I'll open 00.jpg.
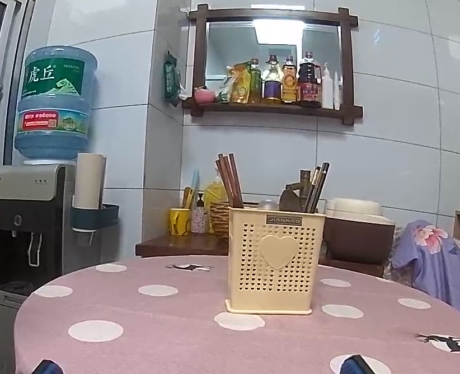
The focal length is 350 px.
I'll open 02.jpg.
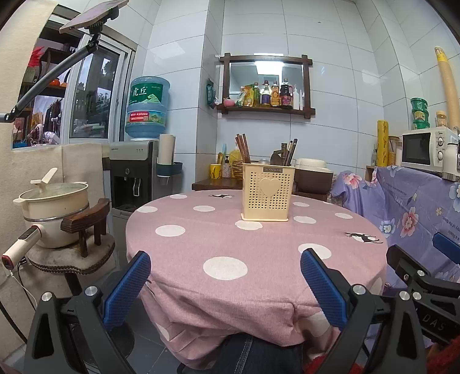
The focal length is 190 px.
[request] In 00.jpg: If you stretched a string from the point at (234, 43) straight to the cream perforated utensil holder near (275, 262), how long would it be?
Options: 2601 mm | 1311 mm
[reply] 1311 mm
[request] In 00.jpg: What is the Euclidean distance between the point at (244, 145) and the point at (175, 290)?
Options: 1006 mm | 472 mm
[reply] 1006 mm
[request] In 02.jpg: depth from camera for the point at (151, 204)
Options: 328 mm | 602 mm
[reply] 602 mm
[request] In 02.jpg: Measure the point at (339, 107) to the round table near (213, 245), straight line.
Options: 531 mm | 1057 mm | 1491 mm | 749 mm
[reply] 1491 mm
